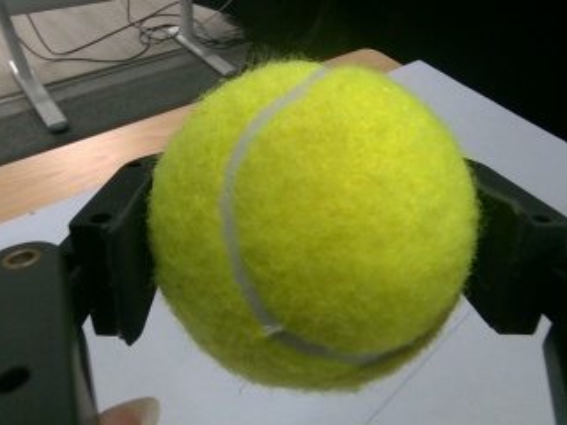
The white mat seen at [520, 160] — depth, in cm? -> 49.0 centimetres
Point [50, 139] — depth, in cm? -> 139.1 centimetres
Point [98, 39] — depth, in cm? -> 193.6 centimetres
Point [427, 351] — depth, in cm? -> 29.6 centimetres
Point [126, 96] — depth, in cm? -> 163.6 centimetres
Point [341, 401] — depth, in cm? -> 26.1 centimetres
